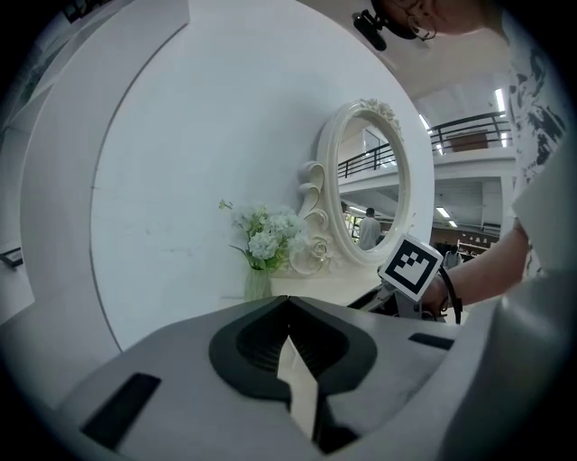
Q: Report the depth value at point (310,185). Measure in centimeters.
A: About 34.0 cm
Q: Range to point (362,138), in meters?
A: About 3.522 m
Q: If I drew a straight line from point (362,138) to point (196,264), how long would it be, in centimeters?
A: About 515.4 cm
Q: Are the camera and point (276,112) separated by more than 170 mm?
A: Yes
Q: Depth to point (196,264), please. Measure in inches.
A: About 12.9 in
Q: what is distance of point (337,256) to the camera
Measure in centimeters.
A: About 41.3 cm
